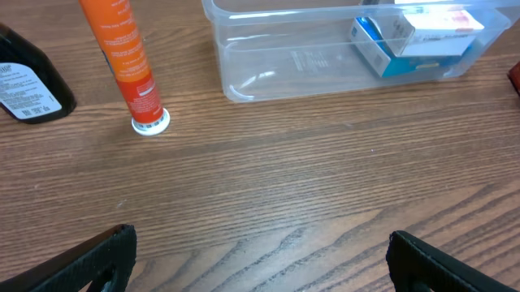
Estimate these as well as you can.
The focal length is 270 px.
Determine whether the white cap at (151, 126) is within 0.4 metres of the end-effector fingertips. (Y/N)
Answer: Y
